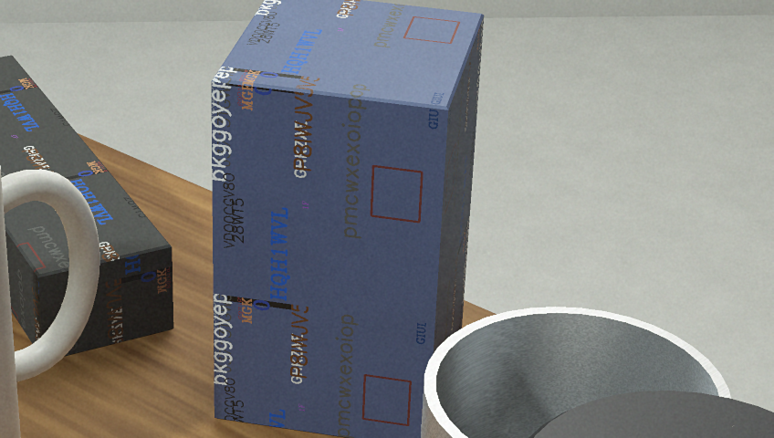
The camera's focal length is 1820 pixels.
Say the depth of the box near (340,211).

2 ft.

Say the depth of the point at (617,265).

8 ft.

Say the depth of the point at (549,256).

8 ft.

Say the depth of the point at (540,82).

9 ft.

